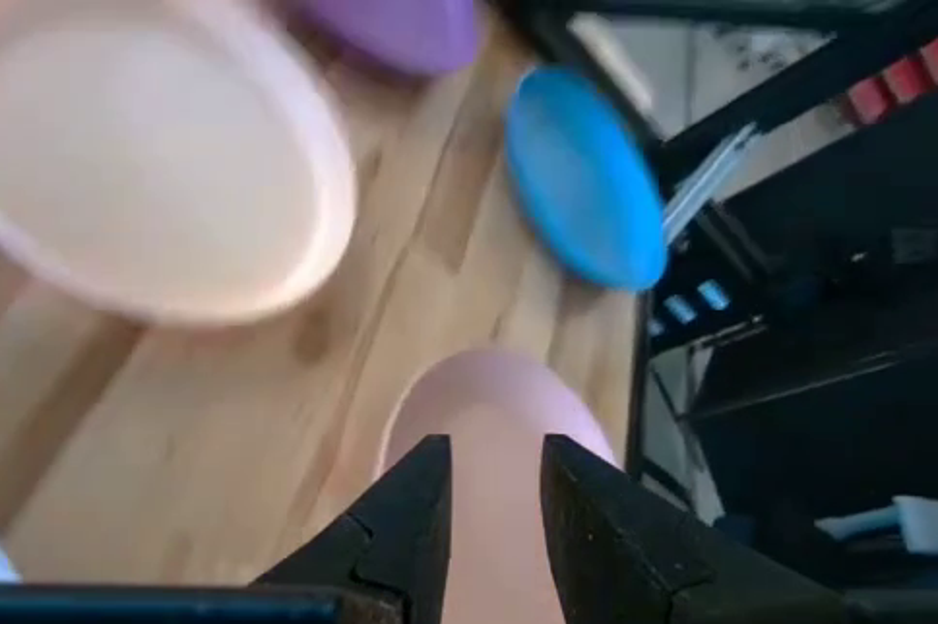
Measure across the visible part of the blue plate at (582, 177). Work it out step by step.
Actual size ≈ 19.8 cm
Opposite edges: (522, 79), (644, 288)
Size in pixels = √((644 − 522)² + (288 − 79)²) = 242 px
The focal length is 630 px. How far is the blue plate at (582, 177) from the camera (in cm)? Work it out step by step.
Depth = focal length × actual size / size in pixels = 630 × 19.8 / 242 = 51.5 cm
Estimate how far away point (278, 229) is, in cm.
31.4
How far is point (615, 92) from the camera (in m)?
0.654
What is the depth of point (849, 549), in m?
1.208
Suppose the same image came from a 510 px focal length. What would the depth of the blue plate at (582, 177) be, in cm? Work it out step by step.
Depth = focal length × actual size / size in pixels = 510 × 19.8 / 242 = 41.7 cm
